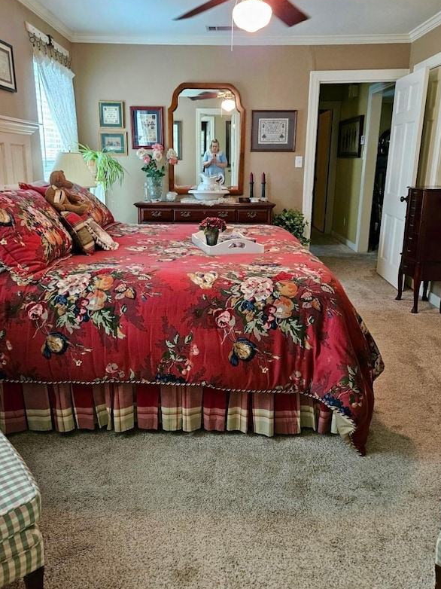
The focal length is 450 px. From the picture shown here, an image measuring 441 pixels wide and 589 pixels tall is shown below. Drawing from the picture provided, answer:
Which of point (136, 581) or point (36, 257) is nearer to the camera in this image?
point (136, 581)

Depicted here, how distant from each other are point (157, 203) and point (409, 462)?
3478 millimetres

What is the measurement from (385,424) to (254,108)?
3716 mm

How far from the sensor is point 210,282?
6.33 feet

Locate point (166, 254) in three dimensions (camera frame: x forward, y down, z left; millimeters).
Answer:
(2383, -210, 285)

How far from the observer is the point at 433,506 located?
1.65 m

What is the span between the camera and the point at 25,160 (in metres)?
3.43

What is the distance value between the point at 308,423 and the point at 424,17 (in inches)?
149

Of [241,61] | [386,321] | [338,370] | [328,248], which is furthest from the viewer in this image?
[328,248]

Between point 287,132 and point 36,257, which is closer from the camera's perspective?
point 36,257

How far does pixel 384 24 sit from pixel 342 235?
3.47 metres

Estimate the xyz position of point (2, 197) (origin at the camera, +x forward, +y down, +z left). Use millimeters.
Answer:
(2023, -435, 977)

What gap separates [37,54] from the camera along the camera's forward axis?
12.1 feet

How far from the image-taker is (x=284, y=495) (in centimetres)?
171

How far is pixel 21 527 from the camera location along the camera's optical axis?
1.09m

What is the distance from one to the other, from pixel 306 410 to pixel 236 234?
1272 mm

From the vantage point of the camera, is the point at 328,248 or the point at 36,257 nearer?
the point at 36,257

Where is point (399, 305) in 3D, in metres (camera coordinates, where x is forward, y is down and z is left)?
(4.04, 0.10, -1.63)

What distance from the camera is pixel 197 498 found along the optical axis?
1700 millimetres

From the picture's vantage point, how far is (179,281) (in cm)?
194

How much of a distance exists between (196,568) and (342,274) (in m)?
4.11

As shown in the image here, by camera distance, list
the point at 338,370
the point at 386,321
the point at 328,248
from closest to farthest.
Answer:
1. the point at 338,370
2. the point at 386,321
3. the point at 328,248

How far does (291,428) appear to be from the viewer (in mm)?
2062
